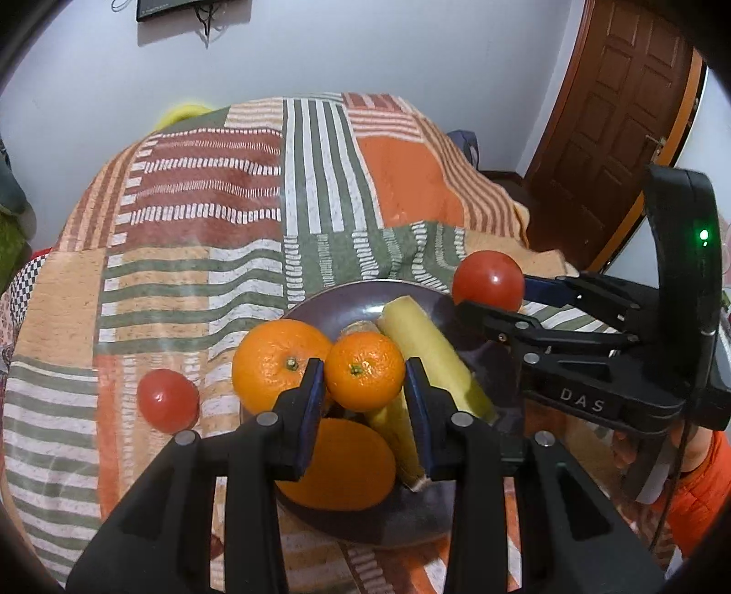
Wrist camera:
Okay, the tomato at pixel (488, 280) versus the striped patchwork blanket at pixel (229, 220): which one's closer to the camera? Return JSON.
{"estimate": "tomato"}

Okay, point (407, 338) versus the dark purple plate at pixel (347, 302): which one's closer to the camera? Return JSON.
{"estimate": "point (407, 338)"}

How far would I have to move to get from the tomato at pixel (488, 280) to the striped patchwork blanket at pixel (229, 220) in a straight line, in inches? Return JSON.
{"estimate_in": 9.6}

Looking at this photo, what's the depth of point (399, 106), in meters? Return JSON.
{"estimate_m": 0.450}

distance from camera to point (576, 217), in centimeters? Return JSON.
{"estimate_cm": 147.9}

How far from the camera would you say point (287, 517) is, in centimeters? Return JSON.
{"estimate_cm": 12.1}

